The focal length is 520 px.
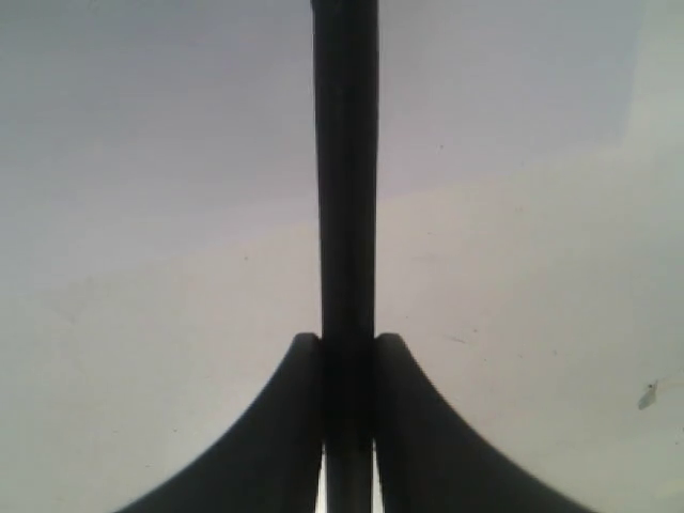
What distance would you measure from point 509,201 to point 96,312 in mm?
137

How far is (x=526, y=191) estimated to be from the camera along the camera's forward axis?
0.173m

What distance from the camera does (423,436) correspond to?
7.7 cm

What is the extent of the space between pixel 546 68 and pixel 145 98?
0.110m

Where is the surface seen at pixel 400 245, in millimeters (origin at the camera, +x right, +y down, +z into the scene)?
(20, 4, 175)

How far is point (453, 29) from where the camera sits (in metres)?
0.139

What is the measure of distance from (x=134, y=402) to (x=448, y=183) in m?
0.134

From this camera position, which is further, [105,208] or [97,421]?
[97,421]

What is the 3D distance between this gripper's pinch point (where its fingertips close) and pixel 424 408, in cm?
3.7

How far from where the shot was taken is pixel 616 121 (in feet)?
0.539

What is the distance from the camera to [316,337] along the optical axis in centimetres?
11.4

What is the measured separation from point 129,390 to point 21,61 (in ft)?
0.372

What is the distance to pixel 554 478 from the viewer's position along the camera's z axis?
0.900ft

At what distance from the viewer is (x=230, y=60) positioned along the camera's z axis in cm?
13.3

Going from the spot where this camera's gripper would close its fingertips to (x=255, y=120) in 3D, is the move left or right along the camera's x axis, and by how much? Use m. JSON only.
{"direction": "left", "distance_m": 0.025}

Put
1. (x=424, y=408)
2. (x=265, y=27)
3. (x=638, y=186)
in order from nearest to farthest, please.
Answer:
(x=424, y=408) < (x=265, y=27) < (x=638, y=186)

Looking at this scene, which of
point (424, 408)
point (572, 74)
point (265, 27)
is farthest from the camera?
point (572, 74)

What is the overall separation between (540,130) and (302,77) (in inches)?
2.94

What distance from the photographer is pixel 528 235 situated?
183mm

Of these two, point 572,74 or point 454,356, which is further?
point 454,356

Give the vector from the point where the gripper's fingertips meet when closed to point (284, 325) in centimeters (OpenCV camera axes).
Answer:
(-2.1, 0.1, 6.5)

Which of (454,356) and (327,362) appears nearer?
(327,362)

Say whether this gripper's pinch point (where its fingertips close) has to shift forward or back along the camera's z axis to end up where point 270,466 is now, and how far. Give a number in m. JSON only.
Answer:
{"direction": "back", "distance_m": 0.050}

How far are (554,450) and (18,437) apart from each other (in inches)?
9.15

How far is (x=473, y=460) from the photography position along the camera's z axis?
0.233ft

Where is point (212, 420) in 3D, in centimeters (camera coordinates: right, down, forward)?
(-4.9, 7.2, 20.2)

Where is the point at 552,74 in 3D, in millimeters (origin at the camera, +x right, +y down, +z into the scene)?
(60, -45, 151)
